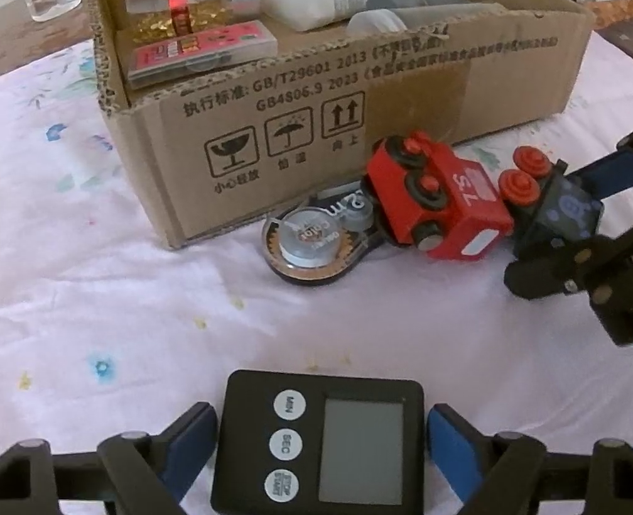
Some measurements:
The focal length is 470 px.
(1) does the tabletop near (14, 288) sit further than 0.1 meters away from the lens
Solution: Yes.
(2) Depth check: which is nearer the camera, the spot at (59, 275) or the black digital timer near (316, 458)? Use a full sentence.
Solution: Comparing the spot at (59, 275) and the black digital timer near (316, 458), the smaller distance from the camera belongs to the black digital timer near (316, 458).
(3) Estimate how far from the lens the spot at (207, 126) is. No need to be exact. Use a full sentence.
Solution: The distance from the camera to the spot at (207, 126) is 16 centimeters.
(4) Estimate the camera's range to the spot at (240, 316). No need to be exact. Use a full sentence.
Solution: Looking through the camera, the spot at (240, 316) is about 18 centimeters away.
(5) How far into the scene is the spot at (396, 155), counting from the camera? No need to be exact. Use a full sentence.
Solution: From the viewpoint of this photo, the spot at (396, 155) is 18 centimeters away.
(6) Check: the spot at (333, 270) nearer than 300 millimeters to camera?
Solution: Yes.
